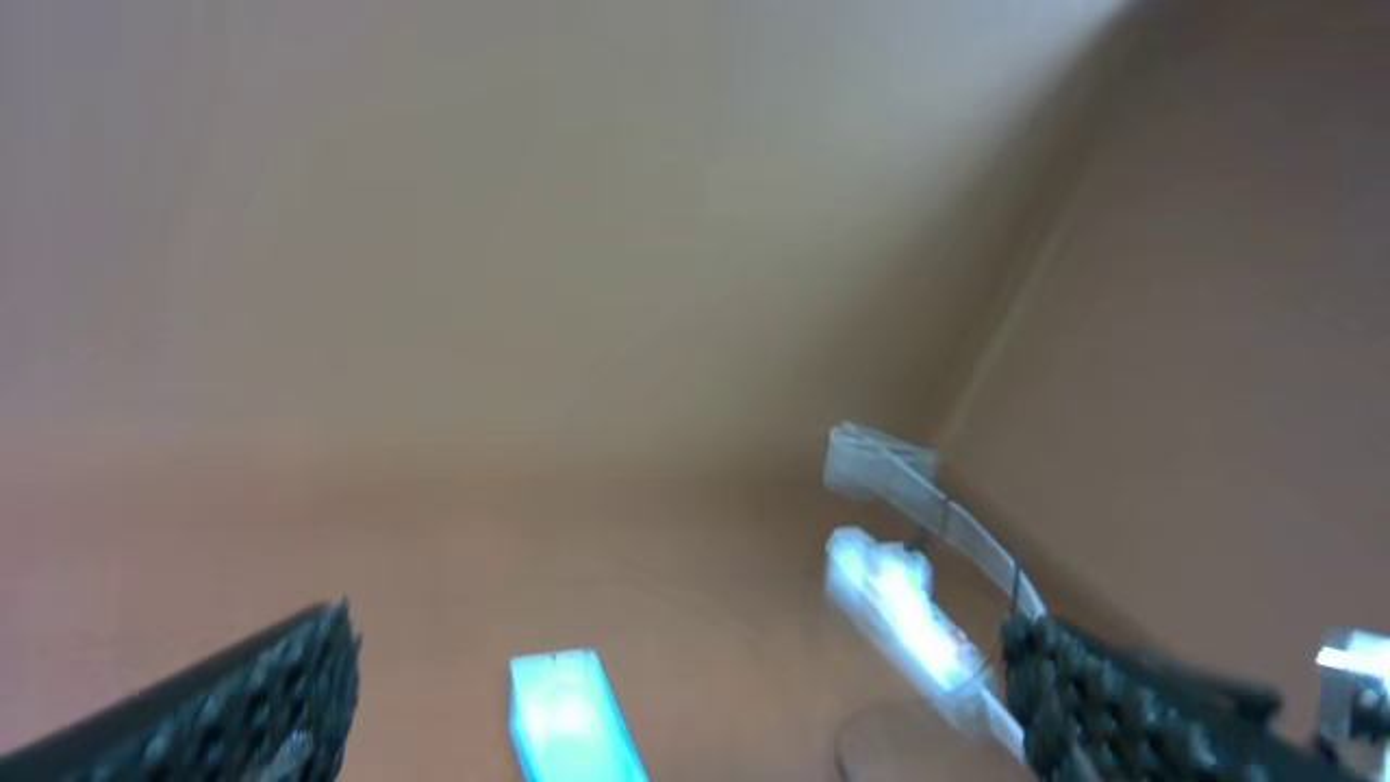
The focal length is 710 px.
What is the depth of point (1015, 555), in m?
1.004
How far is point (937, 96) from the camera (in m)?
0.803
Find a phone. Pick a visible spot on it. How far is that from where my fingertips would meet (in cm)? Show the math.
Where the fingertips would meet: pixel (688, 643), depth ≈ 9.5 cm
Phone: pixel (570, 713), depth ≈ 49.7 cm
Ahead = object depth − fingertip depth = 49.7 − 9.5 = 40.2 cm
Right of the fingertips ≈ -8.8 cm
Down from the fingertips ≈ 19.2 cm
Total distance = √(ahead² + right² + down²) = √(40.2² + (-8.8)² + 19.2²) = 45.4 cm
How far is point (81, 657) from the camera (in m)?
0.426
